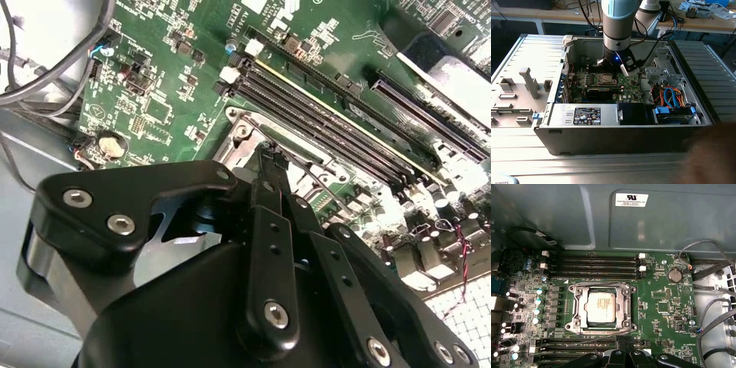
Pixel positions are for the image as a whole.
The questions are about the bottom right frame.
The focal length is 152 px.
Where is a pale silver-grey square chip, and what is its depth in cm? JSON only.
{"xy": [601, 306], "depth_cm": 21.7}
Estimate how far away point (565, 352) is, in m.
0.204
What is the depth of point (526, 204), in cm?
15.5
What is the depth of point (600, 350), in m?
0.206
